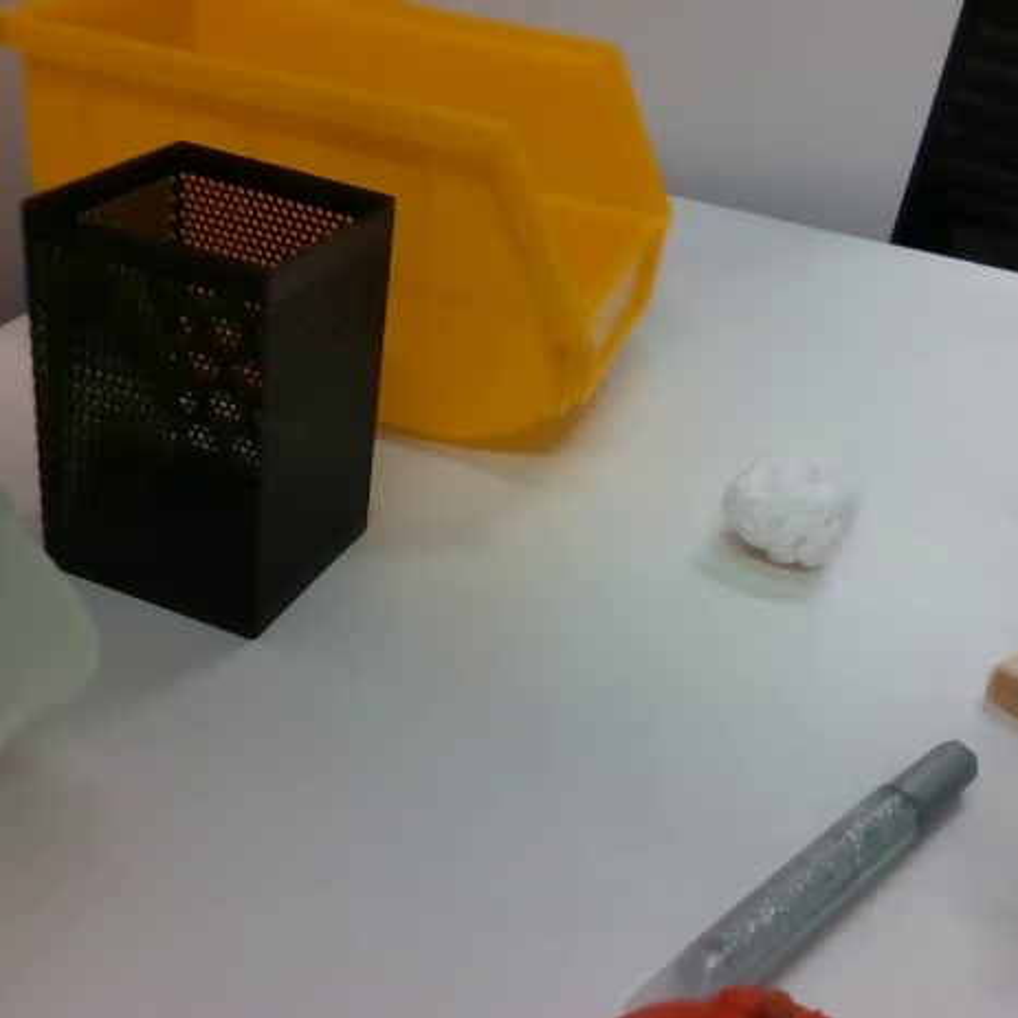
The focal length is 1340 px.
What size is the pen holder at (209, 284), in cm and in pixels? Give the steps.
Actual size ≈ 13.1 cm
Opposite edges: (175, 610), (214, 152)
Apparent size = √((214 - 175)² + (610 - 152)²) = 460 px
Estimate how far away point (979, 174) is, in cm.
152.4
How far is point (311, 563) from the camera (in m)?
0.391
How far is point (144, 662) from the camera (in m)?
0.356
